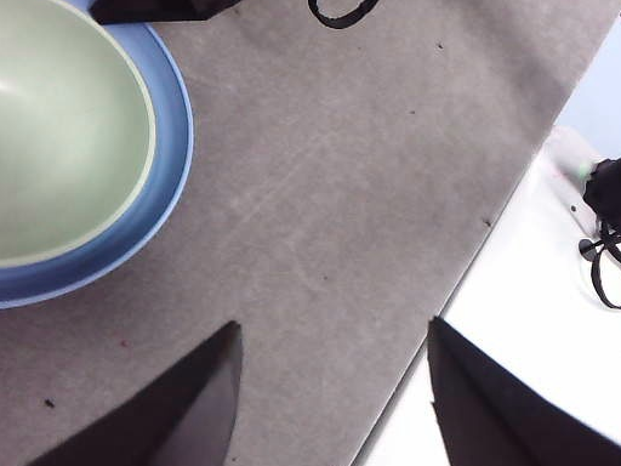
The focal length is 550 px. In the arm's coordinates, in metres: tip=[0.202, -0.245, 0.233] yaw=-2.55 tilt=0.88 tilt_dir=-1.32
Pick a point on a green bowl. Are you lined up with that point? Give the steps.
Green bowl: at (36, 118)
Going straight down, the gripper lands at: (193, 416)
Offset right in the picture ≈ -0.105 m
Offset up in the picture ≈ 0.148 m
Picture right, in the arm's axes = (cos(yaw), sin(yaw)) = (cos(-2.55), sin(-2.55)) = (-0.830, -0.558)
Picture up, in the arm's axes = (-sin(yaw), cos(yaw)) = (0.558, -0.830)
Move = offset right · picture right + offset up · picture up = -0.105 · (-0.830, -0.558) + 0.148 · (0.558, -0.830) = (0.170, -0.064) m
New position = tip + move = (0.202, -0.245) + (0.170, -0.064) = (0.372, -0.309) m
Distance to move = √(0.170² + (-0.064)²) = 0.182 m
Lined up (within 0.02 m)? 0.182 ≥ 0.02, so no
